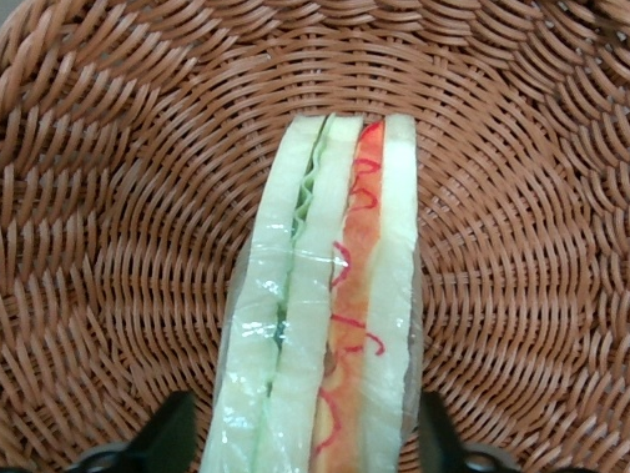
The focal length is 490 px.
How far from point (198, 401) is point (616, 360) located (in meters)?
0.187

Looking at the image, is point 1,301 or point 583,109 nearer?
point 583,109

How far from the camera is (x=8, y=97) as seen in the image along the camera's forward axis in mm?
171

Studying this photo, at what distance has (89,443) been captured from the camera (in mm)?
218

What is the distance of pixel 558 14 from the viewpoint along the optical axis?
0.517 ft

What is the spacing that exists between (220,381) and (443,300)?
11.6 centimetres

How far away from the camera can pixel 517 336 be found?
21.0 centimetres

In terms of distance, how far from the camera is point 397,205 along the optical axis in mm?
156

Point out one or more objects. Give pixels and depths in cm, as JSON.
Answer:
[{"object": "basket weave", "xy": [542, 197], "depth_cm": 19.8}, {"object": "sandwich", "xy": [323, 310], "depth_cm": 13.9}]

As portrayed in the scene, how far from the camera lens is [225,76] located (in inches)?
8.04

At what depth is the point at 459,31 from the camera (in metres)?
0.183

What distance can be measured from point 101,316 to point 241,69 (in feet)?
0.426

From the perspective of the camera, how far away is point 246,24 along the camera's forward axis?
193 mm

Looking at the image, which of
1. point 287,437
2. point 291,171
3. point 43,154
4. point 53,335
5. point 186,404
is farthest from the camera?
point 53,335

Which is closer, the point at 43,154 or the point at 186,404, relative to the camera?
the point at 186,404

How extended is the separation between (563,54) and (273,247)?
12.2 cm

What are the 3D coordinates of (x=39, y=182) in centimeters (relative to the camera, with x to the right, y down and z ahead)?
(-10.8, -2.1, 19.7)

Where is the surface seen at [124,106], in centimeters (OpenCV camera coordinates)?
(-7.7, -5.2, 20.2)
